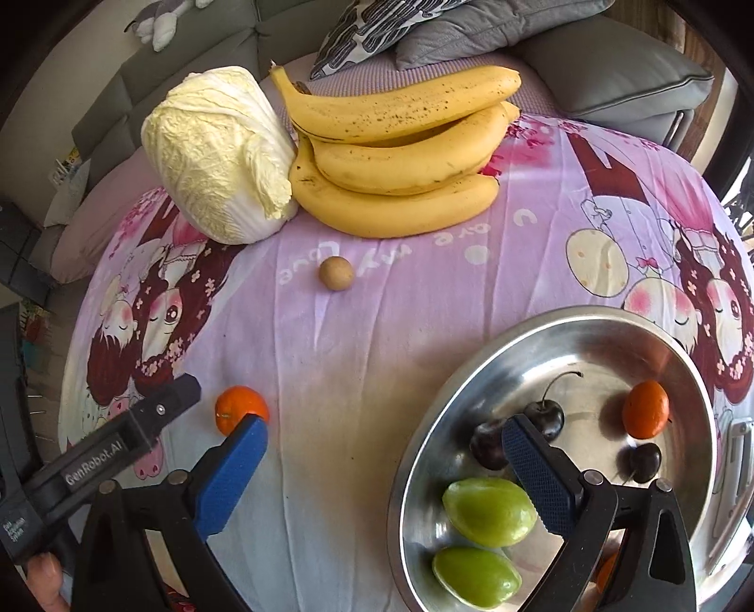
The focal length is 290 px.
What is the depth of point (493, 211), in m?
0.212
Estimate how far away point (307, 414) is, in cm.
18.7
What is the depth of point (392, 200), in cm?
20.0
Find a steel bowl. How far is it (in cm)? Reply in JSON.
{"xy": [424, 447], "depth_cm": 13.8}
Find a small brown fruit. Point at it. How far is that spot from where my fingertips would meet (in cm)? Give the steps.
Where the fingertips would meet: pixel (384, 411), depth ≈ 12.9 cm
Small brown fruit: pixel (336, 273), depth ≈ 19.7 cm
Ahead = object depth - fingertip depth = 19.7 - 12.9 = 6.8 cm
Right of the fingertips ≈ -3.3 cm
Down from the fingertips ≈ -7.7 cm
Straight-line distance = √(ahead² + right² + down²) = √(6.8² + (-3.3)² + (-7.7)²) = 10.8 cm
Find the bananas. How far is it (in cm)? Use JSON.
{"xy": [401, 156], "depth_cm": 17.2}
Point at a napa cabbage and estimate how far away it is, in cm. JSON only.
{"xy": [217, 151], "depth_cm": 13.2}
